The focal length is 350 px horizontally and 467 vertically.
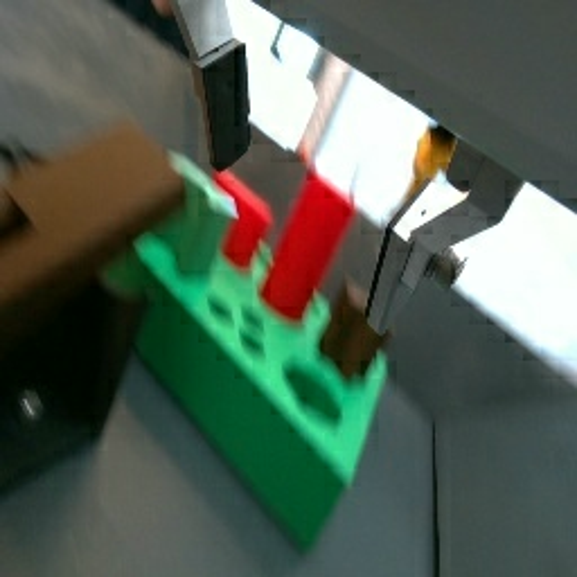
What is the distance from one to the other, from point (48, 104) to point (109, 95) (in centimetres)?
10.1

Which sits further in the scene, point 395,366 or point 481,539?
point 395,366

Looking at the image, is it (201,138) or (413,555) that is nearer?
(413,555)

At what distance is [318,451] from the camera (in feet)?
0.69

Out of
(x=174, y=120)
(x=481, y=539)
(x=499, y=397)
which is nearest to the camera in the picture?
(x=481, y=539)

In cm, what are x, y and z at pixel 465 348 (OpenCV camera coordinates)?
(26.7, 6.5, 50.9)

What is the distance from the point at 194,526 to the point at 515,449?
33.0 cm

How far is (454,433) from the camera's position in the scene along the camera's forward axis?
431 mm

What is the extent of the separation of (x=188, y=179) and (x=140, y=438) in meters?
0.15

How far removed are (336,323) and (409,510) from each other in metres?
0.14

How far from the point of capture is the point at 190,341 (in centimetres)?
23.9

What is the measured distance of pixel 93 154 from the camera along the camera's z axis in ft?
0.61

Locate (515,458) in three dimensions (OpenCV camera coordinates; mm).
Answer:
(229, 125, 341)

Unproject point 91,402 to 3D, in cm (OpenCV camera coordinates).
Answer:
(-10.2, 4.6, 18.8)

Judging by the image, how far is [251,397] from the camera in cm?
22.5

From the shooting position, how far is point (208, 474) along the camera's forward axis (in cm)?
21.2

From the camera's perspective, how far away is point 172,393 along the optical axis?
0.804ft

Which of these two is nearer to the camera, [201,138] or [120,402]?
[120,402]

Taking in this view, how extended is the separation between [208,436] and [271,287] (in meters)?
0.12

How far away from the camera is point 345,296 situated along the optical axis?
0.30 m

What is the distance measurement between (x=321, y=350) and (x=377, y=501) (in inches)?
4.03

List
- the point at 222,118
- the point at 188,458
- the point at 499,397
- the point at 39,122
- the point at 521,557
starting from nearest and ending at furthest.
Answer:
the point at 222,118 < the point at 188,458 < the point at 521,557 < the point at 39,122 < the point at 499,397

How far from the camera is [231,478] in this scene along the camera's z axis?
8.64 inches
